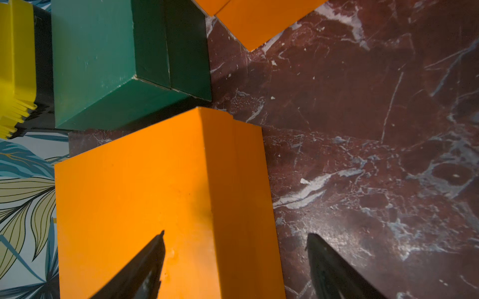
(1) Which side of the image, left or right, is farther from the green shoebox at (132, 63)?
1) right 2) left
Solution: 1
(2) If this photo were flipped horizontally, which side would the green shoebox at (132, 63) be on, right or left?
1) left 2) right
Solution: 2
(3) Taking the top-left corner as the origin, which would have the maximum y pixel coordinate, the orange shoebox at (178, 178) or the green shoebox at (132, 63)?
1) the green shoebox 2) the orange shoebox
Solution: 2
